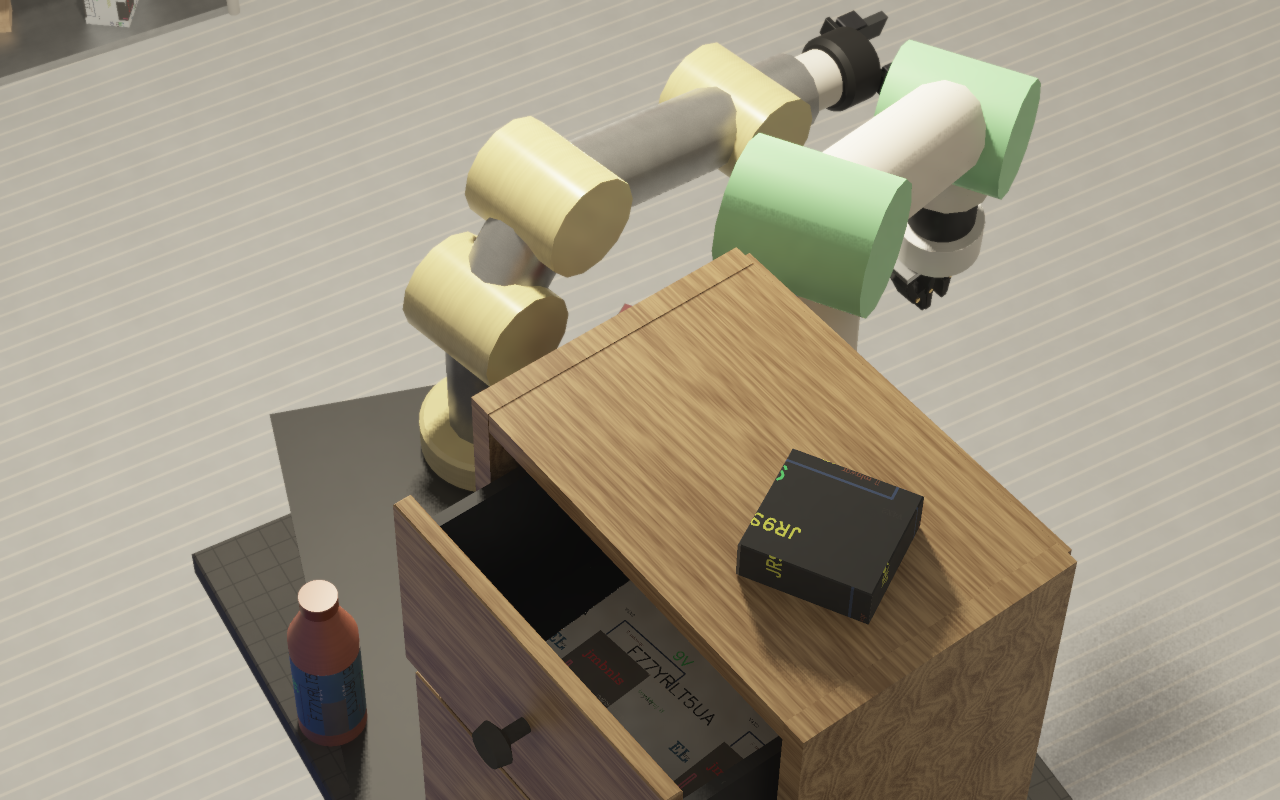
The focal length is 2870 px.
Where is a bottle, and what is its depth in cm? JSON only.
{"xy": [326, 667], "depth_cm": 219.5}
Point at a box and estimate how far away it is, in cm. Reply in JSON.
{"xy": [829, 536], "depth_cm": 152.3}
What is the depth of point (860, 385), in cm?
162.7
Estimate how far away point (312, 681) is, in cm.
221.0
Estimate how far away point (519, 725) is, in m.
1.578
